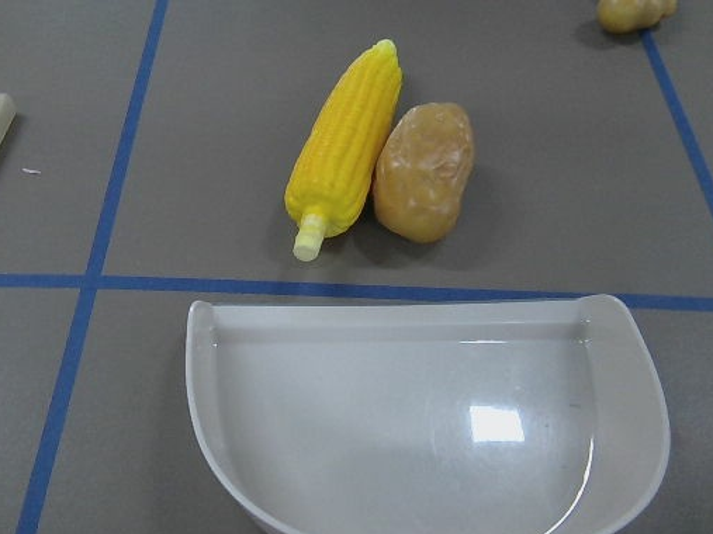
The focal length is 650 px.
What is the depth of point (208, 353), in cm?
36.4
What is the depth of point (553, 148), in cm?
44.9
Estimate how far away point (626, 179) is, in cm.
43.2
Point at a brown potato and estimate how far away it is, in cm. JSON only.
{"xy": [425, 162], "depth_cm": 39.1}
